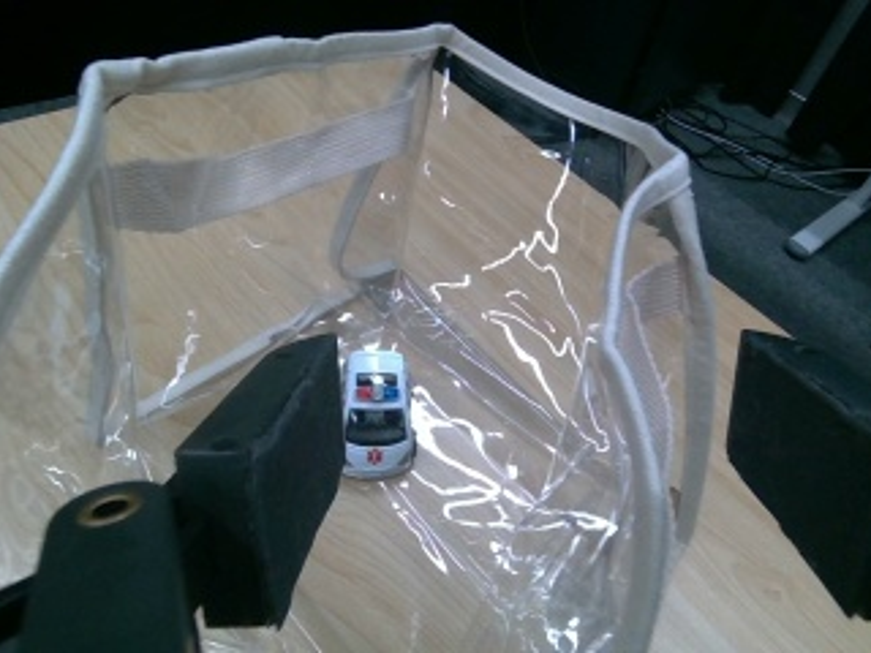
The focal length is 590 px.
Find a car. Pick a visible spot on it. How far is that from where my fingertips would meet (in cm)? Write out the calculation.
Where the fingertips would meet: pixel (533, 360), depth ≈ 11.2 cm
Car: pixel (376, 379), depth ≈ 29.7 cm
Ahead = object depth − fingertip depth = 29.7 − 11.2 = 18.5 cm
Right of the fingertips ≈ -6.4 cm
Down from the fingertips ≈ 2.0 cm
Distance = √(ahead² + right² + down²) = √(18.5² + (-6.4)² + 2.0²) = 19.7 cm
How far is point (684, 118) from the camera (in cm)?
183.3
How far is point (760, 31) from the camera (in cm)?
178.1
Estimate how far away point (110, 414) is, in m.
0.301
